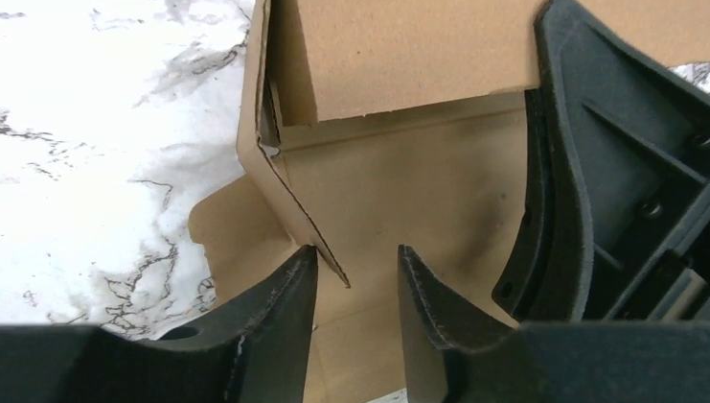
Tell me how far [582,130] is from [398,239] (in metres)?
0.112

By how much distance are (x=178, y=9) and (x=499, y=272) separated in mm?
220

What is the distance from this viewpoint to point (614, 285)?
13.8cm

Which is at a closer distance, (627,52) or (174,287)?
(627,52)

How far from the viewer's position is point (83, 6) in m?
0.170

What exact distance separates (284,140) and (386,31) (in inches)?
3.68

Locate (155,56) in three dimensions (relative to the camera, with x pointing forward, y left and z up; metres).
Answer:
(0.180, 0.084, 0.062)

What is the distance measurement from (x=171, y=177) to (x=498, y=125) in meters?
0.179

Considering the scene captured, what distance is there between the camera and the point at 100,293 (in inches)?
7.13

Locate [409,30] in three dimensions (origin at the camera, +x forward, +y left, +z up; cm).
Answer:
(12.3, -1.7, 5.1)

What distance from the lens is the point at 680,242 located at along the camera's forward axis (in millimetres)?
132

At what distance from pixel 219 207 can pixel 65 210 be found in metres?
0.060

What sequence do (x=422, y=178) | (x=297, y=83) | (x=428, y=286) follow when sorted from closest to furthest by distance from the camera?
(x=428, y=286)
(x=297, y=83)
(x=422, y=178)

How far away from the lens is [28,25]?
16.5 centimetres

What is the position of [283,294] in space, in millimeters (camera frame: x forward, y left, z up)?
(98, 17, -22)

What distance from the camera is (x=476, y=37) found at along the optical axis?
132mm

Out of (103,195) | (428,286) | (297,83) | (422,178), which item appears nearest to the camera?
(428,286)

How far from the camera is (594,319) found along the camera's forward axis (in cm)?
13.8

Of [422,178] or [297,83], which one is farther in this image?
[422,178]

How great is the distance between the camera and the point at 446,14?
0.127 m

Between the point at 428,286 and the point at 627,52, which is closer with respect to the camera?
the point at 428,286

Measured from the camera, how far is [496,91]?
5.40 inches

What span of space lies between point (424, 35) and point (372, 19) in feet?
0.058
